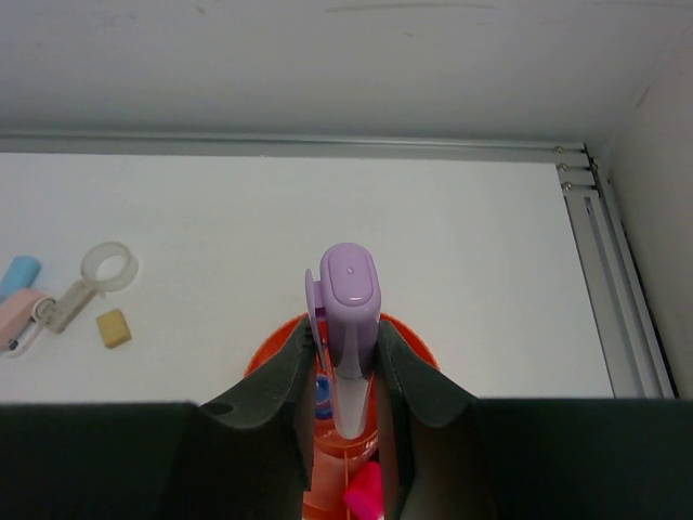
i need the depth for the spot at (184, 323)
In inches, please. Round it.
16

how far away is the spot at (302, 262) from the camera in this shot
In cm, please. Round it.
45

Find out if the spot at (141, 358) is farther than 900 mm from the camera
no

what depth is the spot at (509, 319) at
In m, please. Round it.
0.42

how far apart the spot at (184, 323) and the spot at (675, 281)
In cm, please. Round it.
51

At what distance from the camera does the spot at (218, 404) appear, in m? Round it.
0.08

